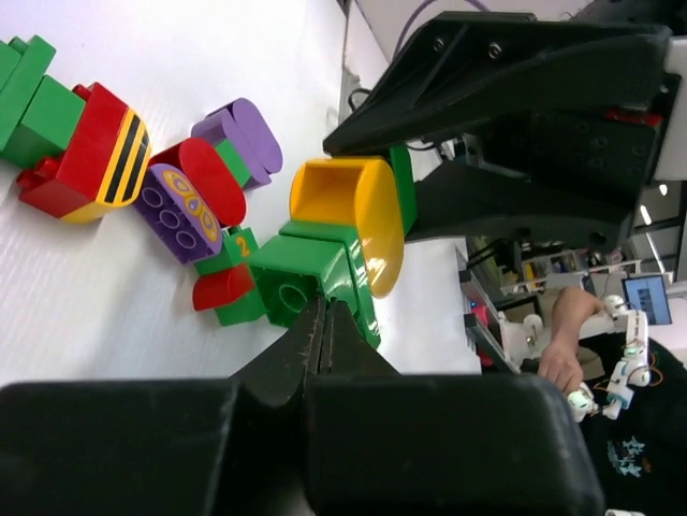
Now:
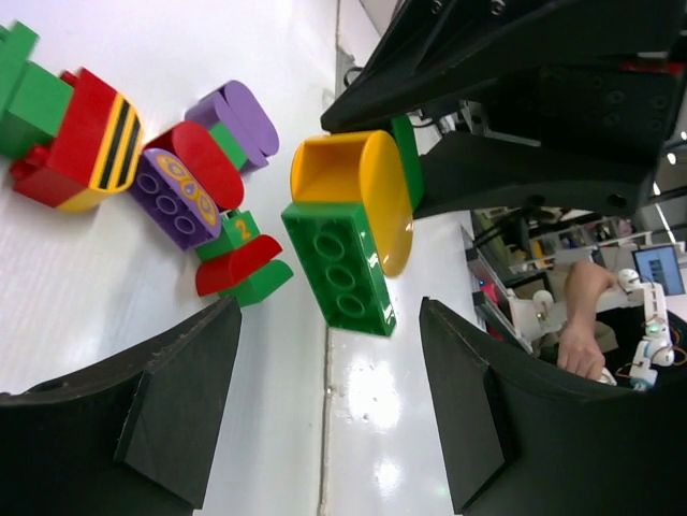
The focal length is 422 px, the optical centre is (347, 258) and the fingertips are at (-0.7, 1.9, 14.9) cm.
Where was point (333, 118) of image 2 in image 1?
[334, 143]
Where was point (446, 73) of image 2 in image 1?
[442, 110]
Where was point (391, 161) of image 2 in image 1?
[386, 188]
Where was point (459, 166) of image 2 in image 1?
[452, 194]
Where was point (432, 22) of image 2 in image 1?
[433, 58]
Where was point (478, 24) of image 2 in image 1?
[476, 65]
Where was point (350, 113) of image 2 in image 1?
[351, 140]
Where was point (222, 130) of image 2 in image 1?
[228, 147]
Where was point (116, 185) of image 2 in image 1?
[122, 199]
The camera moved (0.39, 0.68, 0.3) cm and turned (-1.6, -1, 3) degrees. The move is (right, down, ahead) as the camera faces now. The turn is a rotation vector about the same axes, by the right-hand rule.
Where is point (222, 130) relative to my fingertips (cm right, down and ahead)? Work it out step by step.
In image 1: (228, 147)
Lens distortion: small
With the camera's turn undone = (228, 147) rotated by (1.6, 1, -3) degrees = (229, 141)
Shift in y = 141 − 130 = 11 px
Pixels from centre = 141 − 258 = -117 px
Depth = (focal length × move down − pixels from centre × move ahead) / shift = (422 × 0.68 − (-117) × 0.3) / 11 = (286.96 − (-35.1)) / 11 = 322.06 / 11 = 29.3 cm
Right of the camera = (x − centre x) × depth / focal length = (222 − 347) × 29.3 / 422 = -8.7 cm
Down from the camera = (y − centre y) × depth / focal length = (130 − 258) × 29.3 / 422 = -8.9 cm
Offset = (right, down, depth) − fingertips = (-8.7, -8.9, 29.3) − (-0.7, 1.9, 14.9) = (-8.0, -10.8, 14.4) cm
Between the fingers? no
